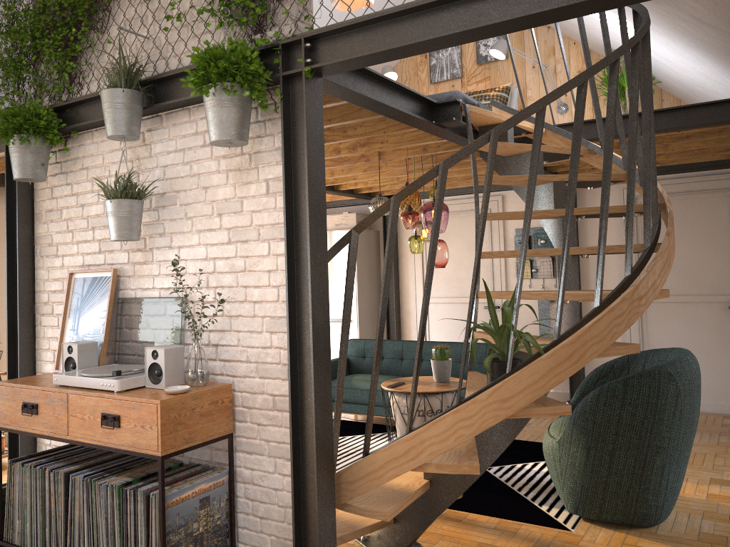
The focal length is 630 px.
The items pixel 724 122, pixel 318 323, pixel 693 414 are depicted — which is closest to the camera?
pixel 318 323

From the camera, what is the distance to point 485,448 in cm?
307

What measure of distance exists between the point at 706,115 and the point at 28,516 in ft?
15.1

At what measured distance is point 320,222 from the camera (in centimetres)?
276

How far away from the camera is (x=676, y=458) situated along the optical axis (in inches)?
135

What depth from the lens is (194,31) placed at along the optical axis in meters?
3.22

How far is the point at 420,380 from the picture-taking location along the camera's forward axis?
4.96 metres

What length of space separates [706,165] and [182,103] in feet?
16.8

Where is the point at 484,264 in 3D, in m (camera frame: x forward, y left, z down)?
(7.35, -1.39, 0.21)

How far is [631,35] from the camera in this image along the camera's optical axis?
4916 millimetres

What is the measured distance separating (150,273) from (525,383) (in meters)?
2.00

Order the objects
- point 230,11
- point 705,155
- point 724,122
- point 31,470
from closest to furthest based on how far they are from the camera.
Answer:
point 230,11 → point 31,470 → point 724,122 → point 705,155

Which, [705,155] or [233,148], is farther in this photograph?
[705,155]

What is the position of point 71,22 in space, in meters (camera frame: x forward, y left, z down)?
(3.68, 1.71, -1.31)

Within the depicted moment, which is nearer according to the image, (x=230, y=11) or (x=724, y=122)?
(x=230, y=11)

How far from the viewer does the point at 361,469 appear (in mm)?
2779

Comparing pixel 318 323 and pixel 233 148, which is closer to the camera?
pixel 318 323

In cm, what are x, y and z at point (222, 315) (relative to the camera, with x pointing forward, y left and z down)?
(309, 70, 34)

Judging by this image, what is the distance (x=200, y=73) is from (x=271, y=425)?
1.61 m

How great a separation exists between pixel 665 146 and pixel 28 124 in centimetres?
466

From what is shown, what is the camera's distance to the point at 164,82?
3.27 metres

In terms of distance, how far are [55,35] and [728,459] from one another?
17.7 feet

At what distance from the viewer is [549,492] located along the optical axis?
410cm
